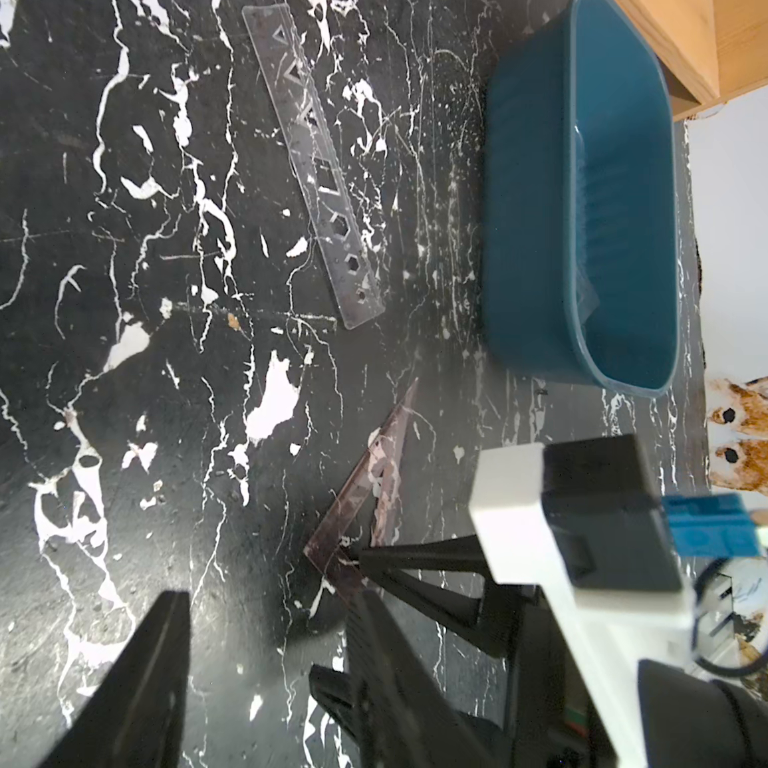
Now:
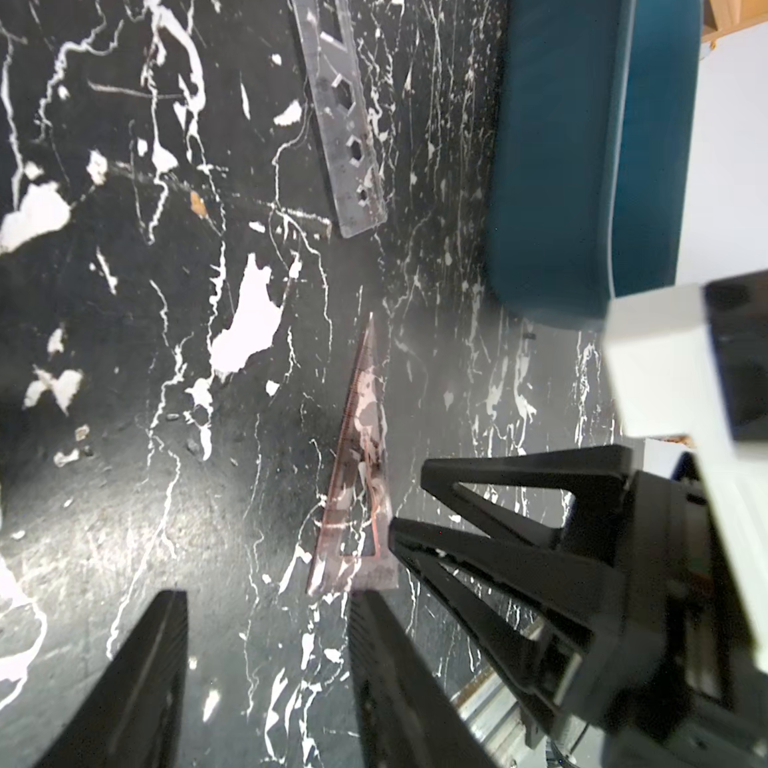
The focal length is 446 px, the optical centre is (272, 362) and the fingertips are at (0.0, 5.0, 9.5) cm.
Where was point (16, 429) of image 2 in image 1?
[116, 484]
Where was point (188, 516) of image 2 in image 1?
[233, 549]
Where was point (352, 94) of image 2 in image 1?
[347, 224]
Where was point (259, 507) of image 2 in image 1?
[289, 544]
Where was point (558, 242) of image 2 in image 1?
[536, 315]
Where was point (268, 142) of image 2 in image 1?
[283, 270]
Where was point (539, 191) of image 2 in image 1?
[518, 273]
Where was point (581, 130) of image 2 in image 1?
[544, 225]
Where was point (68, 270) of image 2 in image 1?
[148, 376]
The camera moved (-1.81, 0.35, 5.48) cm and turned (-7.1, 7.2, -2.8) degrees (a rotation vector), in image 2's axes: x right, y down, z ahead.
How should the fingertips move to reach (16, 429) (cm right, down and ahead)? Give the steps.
Same point in image 1: (116, 484)
Lens distortion: small
With the camera's turn undone = (116, 484) rotated by (7.1, -7.2, 2.8) degrees = (50, 422)
Shift in x = 50 - 16 = 34 px
Pixels from centre = 50 - 272 = -222 px
Depth = (focal length · move right - pixels from centre · move ahead) / shift = (446 · (-1.81) - (-222) · 5.48) / 34 = (-807.26 - (-1216.56)) / 34 = 409.3 / 34 = 12.0 cm
Right of the camera = (x - centre x) · depth / focal length = (16 - 272) · 12.0 / 446 = -6.9 cm
Down from the camera = (y - centre y) · depth / focal length = (429 - 362) · 12.0 / 446 = 1.8 cm
From the fingertips = (right, down, depth) - fingertips = (-6.9, 1.8, 12.0) - (0.0, 5.0, 9.5) = (-6.9, -3.2, 2.5) cm
If I closed now, would that point be between the fingertips? no
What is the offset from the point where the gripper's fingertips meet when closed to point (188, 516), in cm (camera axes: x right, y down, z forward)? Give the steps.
Same point in image 1: (233, 549)
Lens distortion: small, but non-square pixels can throw off triangulation
Depth by eye ≈ 15.0 cm
Right of the camera ≈ -2.8 cm
Down from the camera ≈ 4.9 cm
From the fingertips = (right, down, depth) - fingertips = (-2.8, 4.9, 15.0) - (0.0, 5.0, 9.5) = (-2.8, -0.1, 5.5) cm
If I closed now, would that point be between the fingertips? no
